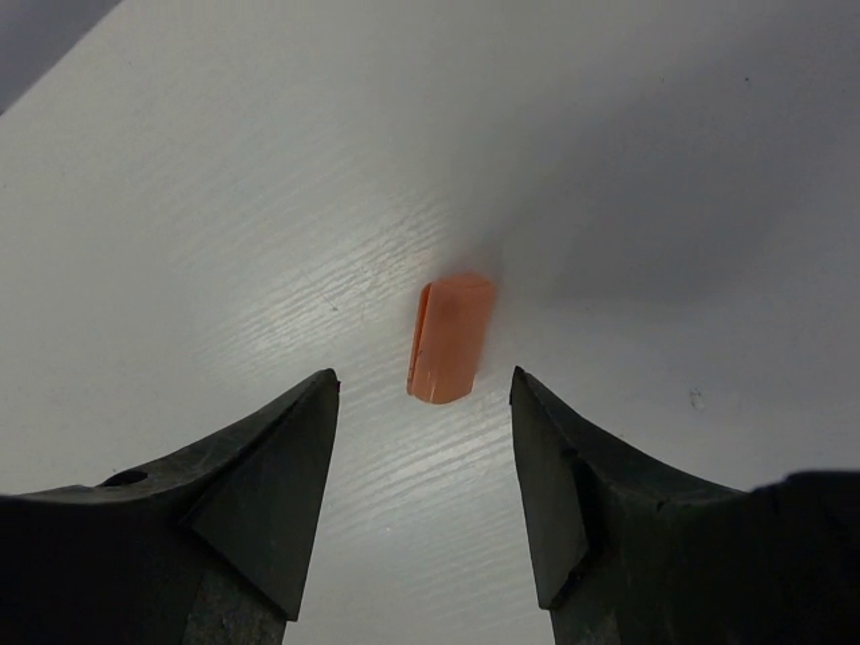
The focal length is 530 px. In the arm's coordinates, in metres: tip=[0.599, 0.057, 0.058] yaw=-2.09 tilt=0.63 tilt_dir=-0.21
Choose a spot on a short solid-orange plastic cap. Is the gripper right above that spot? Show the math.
Short solid-orange plastic cap: pixel (454, 305)
Spot straight below the gripper: (436, 363)
Error right in the image ≈ 0.005 m
Error up in the image ≈ 0.019 m
Image right, in the arm's axes = (cos(yaw), sin(yaw)) = (cos(-2.09), sin(-2.09)) = (-0.496, -0.868)
Image up, in the arm's axes = (-sin(yaw), cos(yaw)) = (0.868, -0.496)
Move = error right × image right + error up × image up = 0.005 × (-0.496, -0.868) + 0.019 × (0.868, -0.496) = (0.014, -0.014) m
Goal = tip + move = (0.599, 0.057) + (0.014, -0.014) = (0.613, 0.043) m
Distance to move = √(0.014² + (-0.014)²) = 0.01980 m
Lined up (within 0.02 m)? 0.01980 < 0.02, so yes
